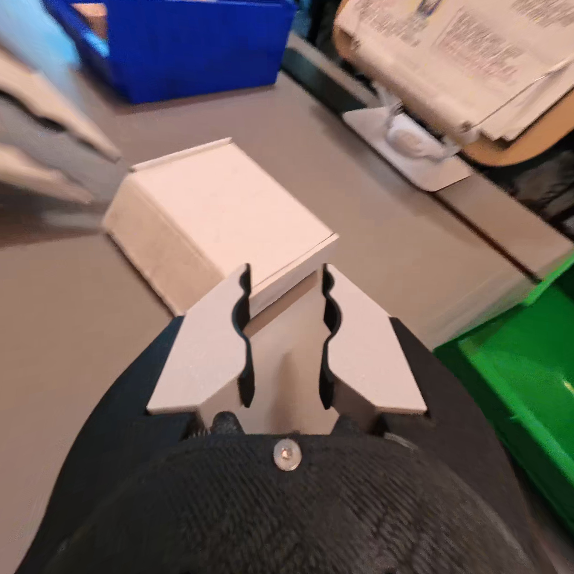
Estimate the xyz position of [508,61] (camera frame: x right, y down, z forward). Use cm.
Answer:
(24.1, -24.5, 26.2)

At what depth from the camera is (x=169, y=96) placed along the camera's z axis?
34.9cm

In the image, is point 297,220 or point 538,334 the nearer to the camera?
point 297,220

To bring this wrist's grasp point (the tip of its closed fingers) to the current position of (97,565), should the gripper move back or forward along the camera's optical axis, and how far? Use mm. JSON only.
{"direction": "back", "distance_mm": 116}

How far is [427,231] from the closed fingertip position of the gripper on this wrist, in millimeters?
281

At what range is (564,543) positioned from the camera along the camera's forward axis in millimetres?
186

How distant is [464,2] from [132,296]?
0.472m

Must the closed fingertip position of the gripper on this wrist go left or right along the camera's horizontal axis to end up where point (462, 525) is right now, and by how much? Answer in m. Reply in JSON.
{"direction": "right", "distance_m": 0.030}

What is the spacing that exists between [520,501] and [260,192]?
0.753 feet

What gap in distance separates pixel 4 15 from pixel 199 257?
0.555 metres

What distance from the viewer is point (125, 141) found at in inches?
11.44

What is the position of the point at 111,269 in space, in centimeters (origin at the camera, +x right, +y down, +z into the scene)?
(-15.3, -1.5, 21.1)

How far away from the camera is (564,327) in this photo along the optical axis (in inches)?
11.92

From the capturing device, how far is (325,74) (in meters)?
0.528

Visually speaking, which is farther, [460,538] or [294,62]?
[294,62]

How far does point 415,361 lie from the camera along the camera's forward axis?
7.5 centimetres

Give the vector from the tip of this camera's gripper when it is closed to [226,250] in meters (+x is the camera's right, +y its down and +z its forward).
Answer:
(-0.046, -0.014, 0.031)

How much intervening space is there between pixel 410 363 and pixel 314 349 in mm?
148

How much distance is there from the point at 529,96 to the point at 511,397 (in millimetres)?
311

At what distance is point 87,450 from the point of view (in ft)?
0.176

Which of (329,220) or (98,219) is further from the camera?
(329,220)

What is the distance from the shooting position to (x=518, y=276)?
33.6 centimetres

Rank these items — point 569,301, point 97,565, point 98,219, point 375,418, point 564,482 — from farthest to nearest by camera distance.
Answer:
point 569,301
point 98,219
point 564,482
point 375,418
point 97,565

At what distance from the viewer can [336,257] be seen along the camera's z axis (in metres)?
0.277

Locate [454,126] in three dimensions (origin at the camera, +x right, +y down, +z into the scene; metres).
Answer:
(0.198, -0.190, 0.285)

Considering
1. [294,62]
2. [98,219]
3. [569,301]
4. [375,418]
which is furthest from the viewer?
[294,62]

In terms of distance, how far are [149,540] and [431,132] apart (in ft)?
4.998
